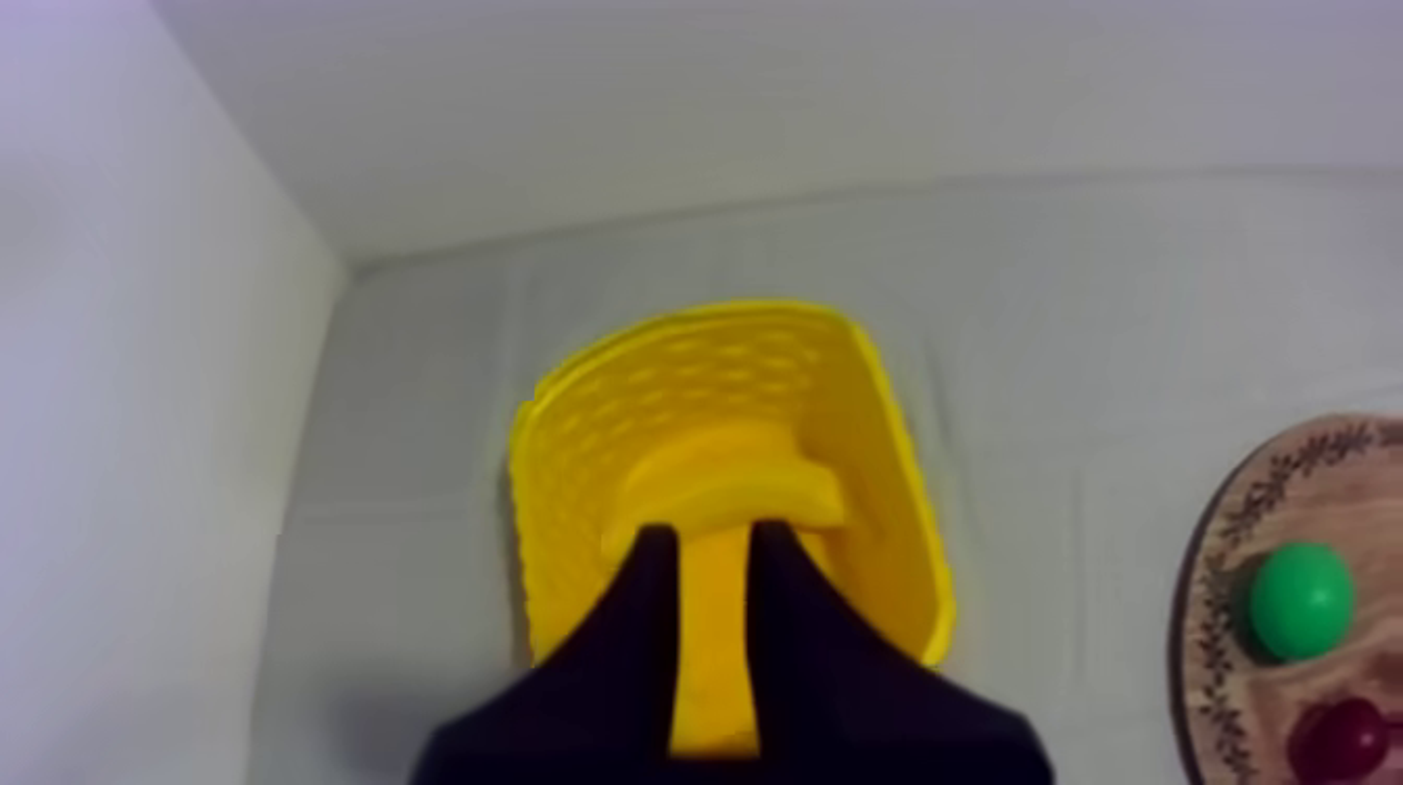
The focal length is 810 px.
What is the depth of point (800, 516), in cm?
47.4
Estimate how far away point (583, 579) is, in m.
0.437
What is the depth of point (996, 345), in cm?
51.1
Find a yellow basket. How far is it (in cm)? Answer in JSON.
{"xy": [733, 385], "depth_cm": 47.9}
